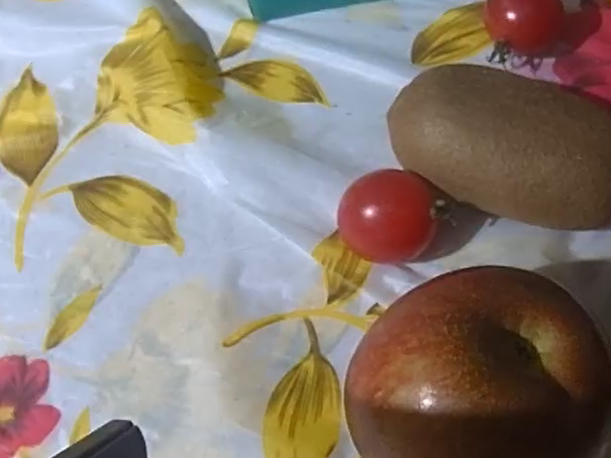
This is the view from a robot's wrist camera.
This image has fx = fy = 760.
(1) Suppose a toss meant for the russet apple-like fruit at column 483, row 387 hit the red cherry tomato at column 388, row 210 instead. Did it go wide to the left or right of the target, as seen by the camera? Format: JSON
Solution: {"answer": "left"}
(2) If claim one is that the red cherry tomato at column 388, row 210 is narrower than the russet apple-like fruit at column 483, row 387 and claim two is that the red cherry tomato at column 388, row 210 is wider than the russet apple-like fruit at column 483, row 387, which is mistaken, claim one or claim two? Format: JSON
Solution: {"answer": "claim two"}
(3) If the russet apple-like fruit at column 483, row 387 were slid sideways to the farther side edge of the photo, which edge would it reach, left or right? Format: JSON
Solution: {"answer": "left"}
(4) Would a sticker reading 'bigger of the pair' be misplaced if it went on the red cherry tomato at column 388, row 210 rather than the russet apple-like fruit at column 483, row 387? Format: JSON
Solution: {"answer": "yes"}
